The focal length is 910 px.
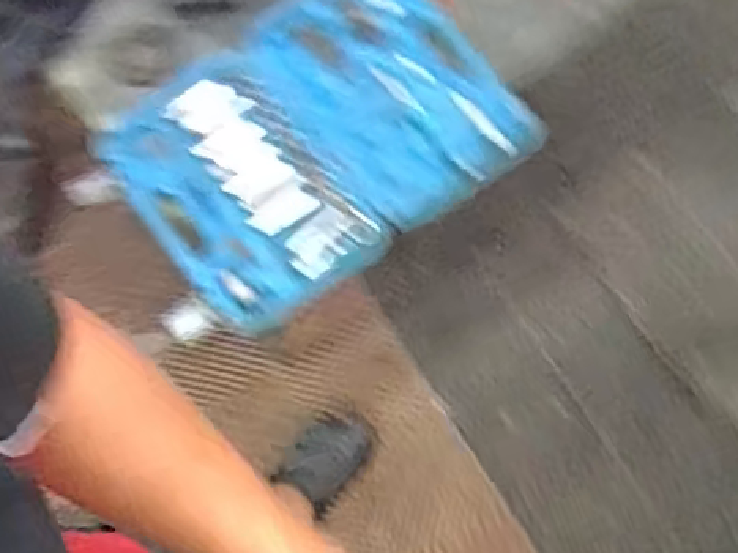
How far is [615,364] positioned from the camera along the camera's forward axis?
159.2 cm

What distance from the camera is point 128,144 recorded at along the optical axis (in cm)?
97.0

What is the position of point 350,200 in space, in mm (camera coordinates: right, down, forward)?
(-19, -80, 961)

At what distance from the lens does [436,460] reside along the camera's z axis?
151.2cm

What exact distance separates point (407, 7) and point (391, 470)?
2.575 feet

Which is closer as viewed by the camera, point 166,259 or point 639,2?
point 166,259

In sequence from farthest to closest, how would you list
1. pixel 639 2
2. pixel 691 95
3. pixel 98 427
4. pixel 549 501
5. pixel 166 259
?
pixel 691 95 > pixel 549 501 > pixel 639 2 > pixel 166 259 > pixel 98 427

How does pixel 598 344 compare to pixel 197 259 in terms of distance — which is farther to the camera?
pixel 598 344

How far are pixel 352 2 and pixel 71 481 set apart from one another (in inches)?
27.24

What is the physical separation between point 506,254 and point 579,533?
1.618 ft

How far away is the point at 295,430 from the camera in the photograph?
4.944 ft

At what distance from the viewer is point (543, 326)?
63.39 inches

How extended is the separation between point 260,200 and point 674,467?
0.920m

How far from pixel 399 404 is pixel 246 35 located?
750mm

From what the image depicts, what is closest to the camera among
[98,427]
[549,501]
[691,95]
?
[98,427]

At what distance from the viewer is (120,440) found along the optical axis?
463 millimetres

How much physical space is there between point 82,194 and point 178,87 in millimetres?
160

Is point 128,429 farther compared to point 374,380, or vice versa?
point 374,380

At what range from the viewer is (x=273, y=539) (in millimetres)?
524

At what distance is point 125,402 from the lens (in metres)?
0.470

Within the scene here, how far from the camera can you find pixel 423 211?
967 mm

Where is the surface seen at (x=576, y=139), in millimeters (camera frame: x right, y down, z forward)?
(373, -246, 1662)

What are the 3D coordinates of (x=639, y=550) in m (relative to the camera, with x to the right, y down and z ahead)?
(0.425, 0.431, 1.423)
